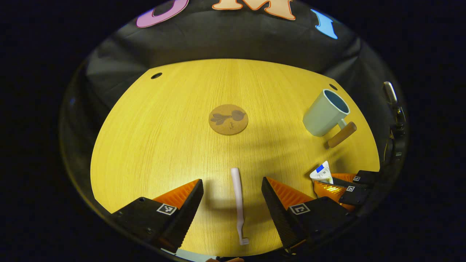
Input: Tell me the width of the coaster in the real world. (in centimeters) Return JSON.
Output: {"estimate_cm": 8.5}
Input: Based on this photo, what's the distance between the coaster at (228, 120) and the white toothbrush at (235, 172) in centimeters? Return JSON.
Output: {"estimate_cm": 12.2}
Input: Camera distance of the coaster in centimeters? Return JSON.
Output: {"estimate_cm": 24.5}
